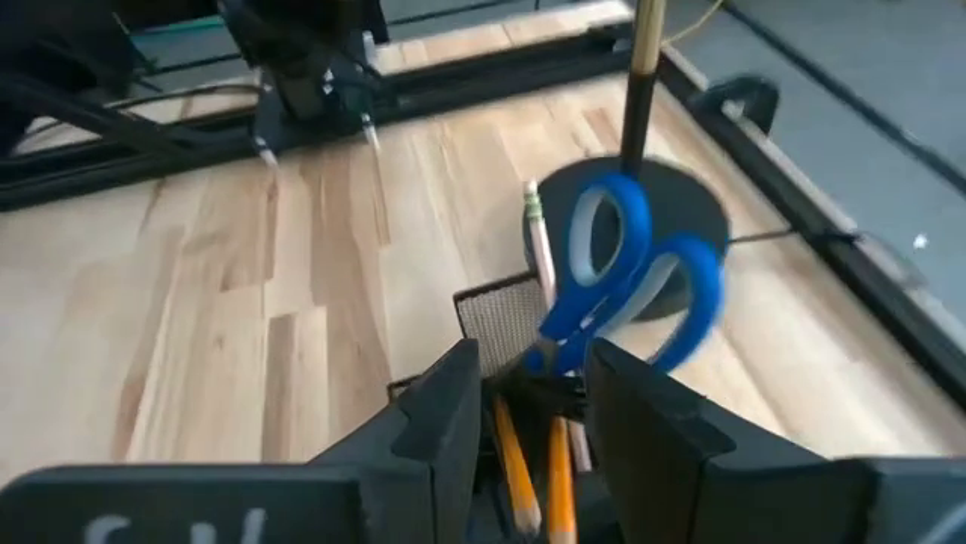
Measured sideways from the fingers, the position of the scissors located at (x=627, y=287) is 39 millimeters right.
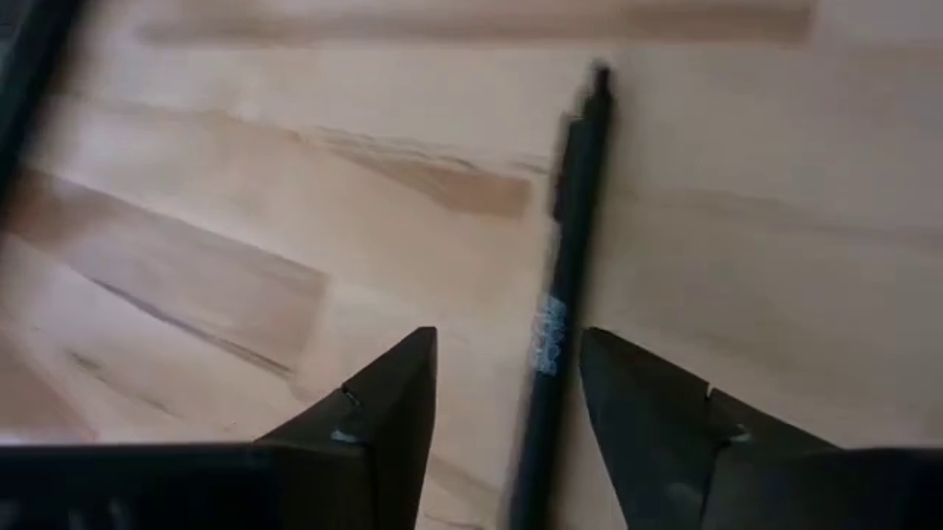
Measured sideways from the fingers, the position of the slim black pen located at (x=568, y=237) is 14 millimeters right.
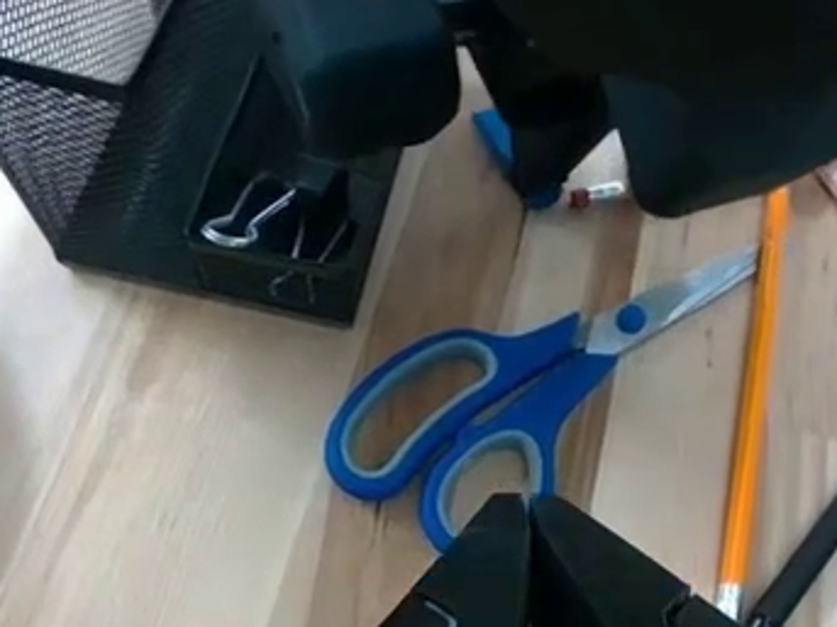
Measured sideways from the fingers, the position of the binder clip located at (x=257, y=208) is 82 millimeters left.
